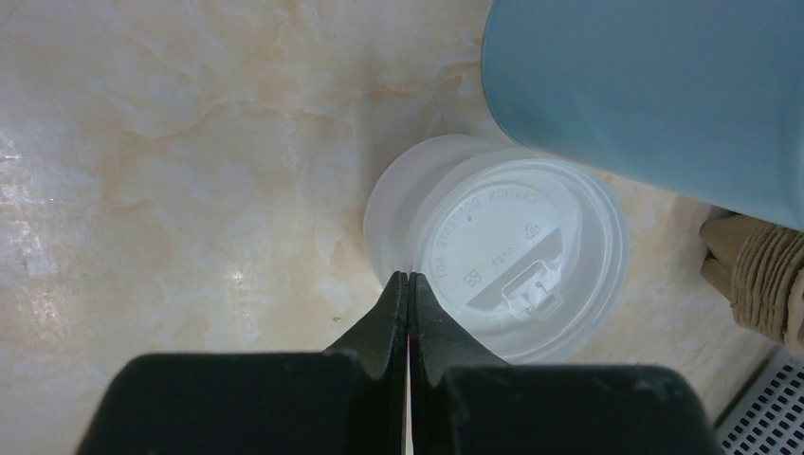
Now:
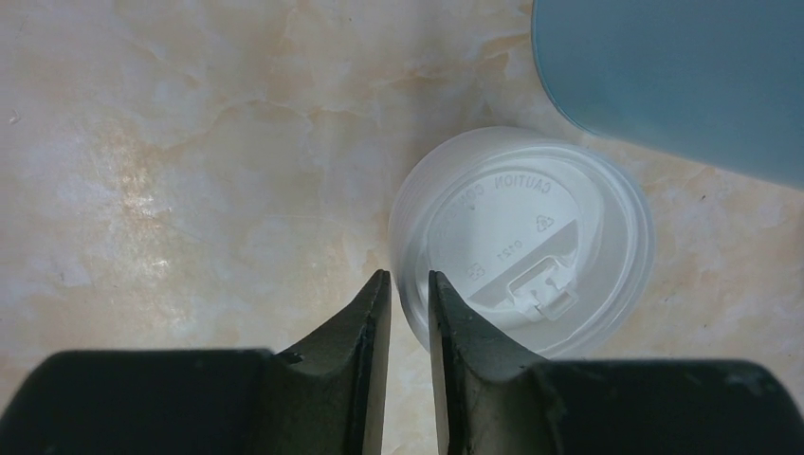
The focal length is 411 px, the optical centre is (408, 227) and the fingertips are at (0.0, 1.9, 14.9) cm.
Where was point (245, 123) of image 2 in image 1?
[232, 120]
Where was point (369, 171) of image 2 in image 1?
[342, 169]
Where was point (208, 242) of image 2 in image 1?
[186, 231]
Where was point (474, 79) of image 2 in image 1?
[434, 95]
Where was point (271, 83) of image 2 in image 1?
[260, 86]
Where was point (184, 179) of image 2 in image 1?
[168, 169]
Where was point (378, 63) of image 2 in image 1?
[356, 75]
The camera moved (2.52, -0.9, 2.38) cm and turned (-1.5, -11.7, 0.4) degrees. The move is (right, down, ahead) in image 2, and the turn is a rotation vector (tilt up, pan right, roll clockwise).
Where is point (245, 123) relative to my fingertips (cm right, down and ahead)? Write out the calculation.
Same point in image 1: (232, 120)
Lens distortion: small
Without the rotation = (232, 120) rotated by (1.5, 11.7, -0.4) degrees = (323, 116)
Parallax in x = 323 − 245 = 78 px
Pixels from centre = 323 − 408 = -85 px
Depth = (focal length × move right − pixels from centre × move ahead) ÷ parallax = (411 × 2.52 − (-85) × 2.38) ÷ 78 = (1035.72 − (-202.3)) ÷ 78 = 1238.02 ÷ 78 = 15.9 cm
Right of the camera = (x − centre x) × depth ÷ focal length = (245 − 408) × 15.9 ÷ 411 = -6.3 cm
Down from the camera = (y − centre y) × depth ÷ focal length = (123 − 227) × 15.9 ÷ 411 = -4.0 cm
From the fingertips = (right, down, depth) − fingertips = (-6.3, -4.0, 15.9) − (0.0, 1.9, 14.9) = (-6.3, -5.9, 1.0) cm
Between the fingers? no
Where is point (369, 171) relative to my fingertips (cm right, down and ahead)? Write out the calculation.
Same point in image 1: (342, 169)
Lens distortion: small
Without the rotation = (342, 169) rotated by (1.5, 11.7, -0.4) degrees = (426, 159)
Parallax in x = 426 − 369 = 57 px
Pixels from centre = 426 − 408 = 18 px
Depth = (focal length × move right − pixels from centre × move ahead) ÷ parallax = (411 × 2.52 − 18 × 2.38) ÷ 57 = (1035.72 − 42.84) ÷ 57 = 992.88 ÷ 57 = 17.4 cm
Right of the camera = (x − centre x) × depth ÷ focal length = (369 − 408) × 17.4 ÷ 411 = -1.7 cm
Down from the camera = (y − centre y) × depth ÷ focal length = (171 − 227) × 17.4 ÷ 411 = -2.4 cm
From the fingertips = (right, down, depth) − fingertips = (-1.7, -2.4, 17.4) − (0.0, 1.9, 14.9) = (-1.7, -4.3, 2.5) cm
Between the fingers? no
